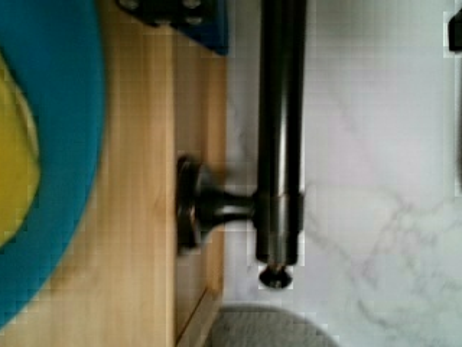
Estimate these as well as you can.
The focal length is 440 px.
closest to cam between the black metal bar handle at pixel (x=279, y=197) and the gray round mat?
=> The black metal bar handle
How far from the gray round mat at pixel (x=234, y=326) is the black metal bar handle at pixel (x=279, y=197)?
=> 12.3 centimetres
